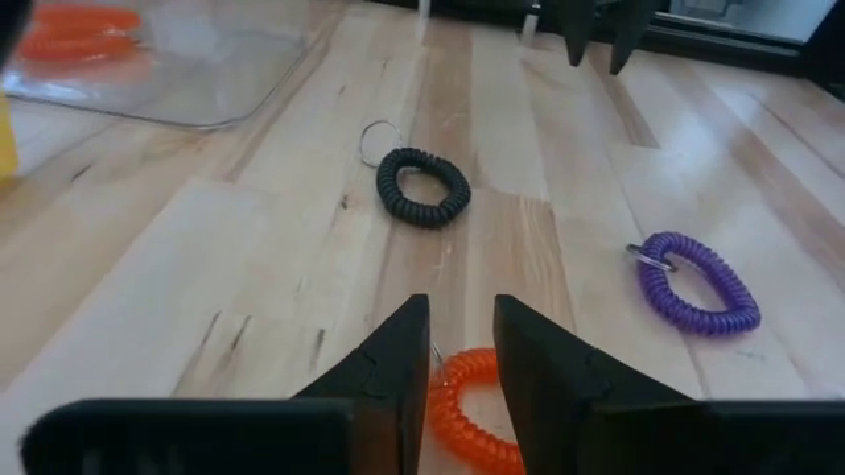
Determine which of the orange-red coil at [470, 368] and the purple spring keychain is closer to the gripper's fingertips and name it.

The orange-red coil

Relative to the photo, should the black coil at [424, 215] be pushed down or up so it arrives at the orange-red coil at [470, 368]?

Down

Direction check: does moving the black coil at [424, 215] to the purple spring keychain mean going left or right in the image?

Right

